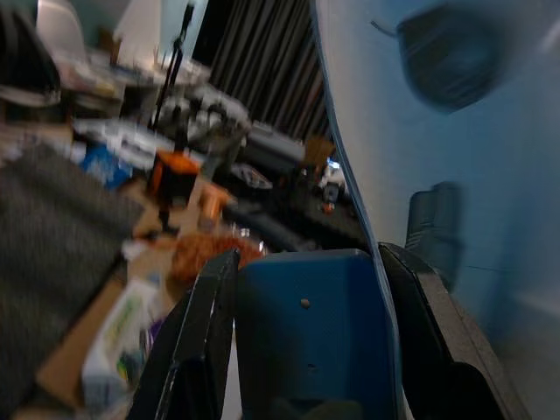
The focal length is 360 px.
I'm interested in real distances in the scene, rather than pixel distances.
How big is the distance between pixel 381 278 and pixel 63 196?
371 mm

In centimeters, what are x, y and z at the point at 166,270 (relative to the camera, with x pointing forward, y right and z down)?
(47.2, -15.0, 8.1)

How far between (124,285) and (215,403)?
1.236 ft

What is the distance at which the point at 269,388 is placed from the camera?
96 millimetres

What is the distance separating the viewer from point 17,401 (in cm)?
25.2

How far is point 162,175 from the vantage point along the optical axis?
603 millimetres

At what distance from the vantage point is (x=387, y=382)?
0.083m

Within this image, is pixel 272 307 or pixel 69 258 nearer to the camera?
pixel 272 307

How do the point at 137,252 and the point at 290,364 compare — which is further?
the point at 137,252

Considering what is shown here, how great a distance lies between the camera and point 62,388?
283 millimetres

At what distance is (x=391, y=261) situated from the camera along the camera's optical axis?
0.292 feet

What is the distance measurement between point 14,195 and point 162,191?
0.282 meters

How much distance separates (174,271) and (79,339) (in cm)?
15.3

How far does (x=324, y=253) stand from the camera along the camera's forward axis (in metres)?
0.096

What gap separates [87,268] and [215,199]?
35.7cm

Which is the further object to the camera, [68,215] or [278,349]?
[68,215]

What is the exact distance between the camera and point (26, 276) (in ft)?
0.988

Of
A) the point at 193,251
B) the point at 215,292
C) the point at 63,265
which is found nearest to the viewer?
the point at 215,292

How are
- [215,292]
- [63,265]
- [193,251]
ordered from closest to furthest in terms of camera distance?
1. [215,292]
2. [63,265]
3. [193,251]

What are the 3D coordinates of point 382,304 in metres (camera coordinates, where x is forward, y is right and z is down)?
(0.086, 0.025, 0.023)

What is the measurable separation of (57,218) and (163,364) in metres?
0.341

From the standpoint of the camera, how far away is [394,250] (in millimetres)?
91

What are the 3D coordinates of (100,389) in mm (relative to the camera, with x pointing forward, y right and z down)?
(284, -144, 144)
